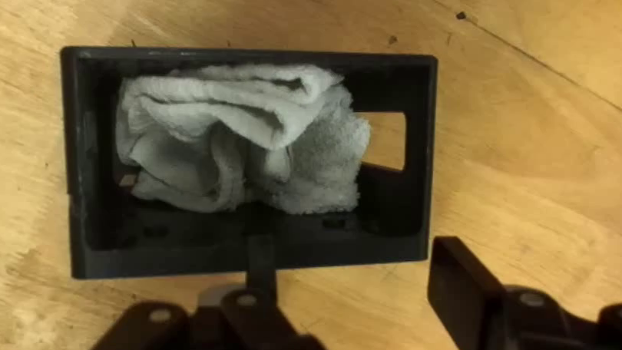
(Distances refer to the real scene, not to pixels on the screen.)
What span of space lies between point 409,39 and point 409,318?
180 millimetres

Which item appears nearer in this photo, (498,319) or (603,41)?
(498,319)

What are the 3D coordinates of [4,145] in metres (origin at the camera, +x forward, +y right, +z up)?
(0.291, -0.166, 0.016)

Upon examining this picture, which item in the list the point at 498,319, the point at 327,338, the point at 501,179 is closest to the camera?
the point at 498,319

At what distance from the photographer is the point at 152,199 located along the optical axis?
0.255 m

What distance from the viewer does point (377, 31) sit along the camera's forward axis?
34.8 cm

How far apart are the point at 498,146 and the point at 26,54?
29.3 cm

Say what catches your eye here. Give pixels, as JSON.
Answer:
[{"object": "cloth", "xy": [236, 137]}]

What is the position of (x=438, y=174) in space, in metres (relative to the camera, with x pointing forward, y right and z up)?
(0.373, 0.081, 0.000)

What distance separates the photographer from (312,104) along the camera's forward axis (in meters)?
0.207

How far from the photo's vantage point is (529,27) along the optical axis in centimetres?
37.9

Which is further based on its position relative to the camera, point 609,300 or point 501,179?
point 609,300

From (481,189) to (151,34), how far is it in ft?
0.758

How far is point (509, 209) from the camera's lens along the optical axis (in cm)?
39.3

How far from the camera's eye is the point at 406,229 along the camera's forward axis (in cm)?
23.2

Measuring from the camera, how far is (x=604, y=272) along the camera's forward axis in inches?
16.70

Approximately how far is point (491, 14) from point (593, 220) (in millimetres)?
164

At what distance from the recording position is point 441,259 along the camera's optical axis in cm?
16.5
